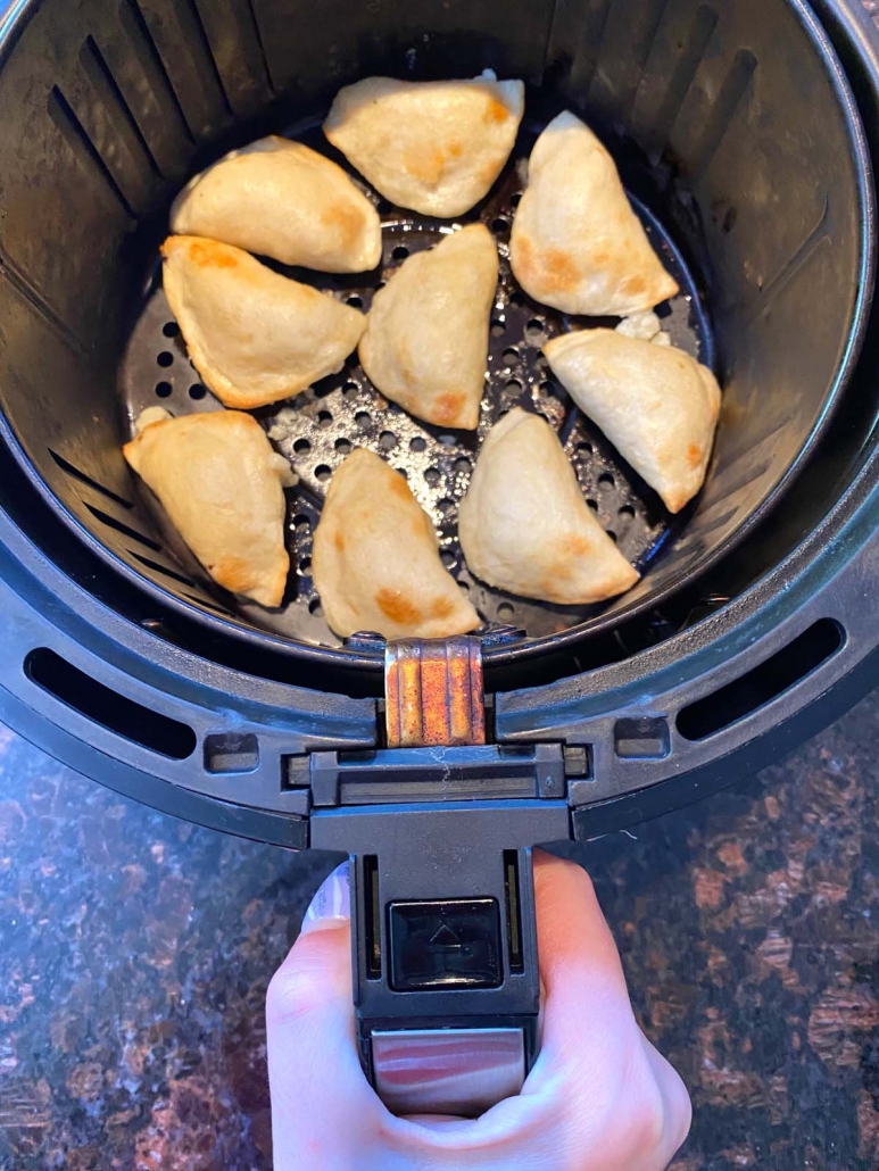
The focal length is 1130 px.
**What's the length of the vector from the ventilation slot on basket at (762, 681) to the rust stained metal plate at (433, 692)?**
~8.8 centimetres

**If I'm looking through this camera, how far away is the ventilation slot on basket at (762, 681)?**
~29.5 centimetres

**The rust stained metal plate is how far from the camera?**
~27.7 centimetres

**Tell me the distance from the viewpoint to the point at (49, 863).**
~38.5 centimetres

